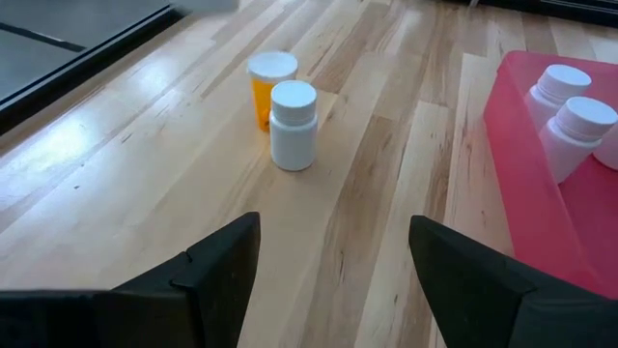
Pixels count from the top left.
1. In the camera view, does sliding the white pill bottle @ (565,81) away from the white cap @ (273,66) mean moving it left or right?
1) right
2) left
1
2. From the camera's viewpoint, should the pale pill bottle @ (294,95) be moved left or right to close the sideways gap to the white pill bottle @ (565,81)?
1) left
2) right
2
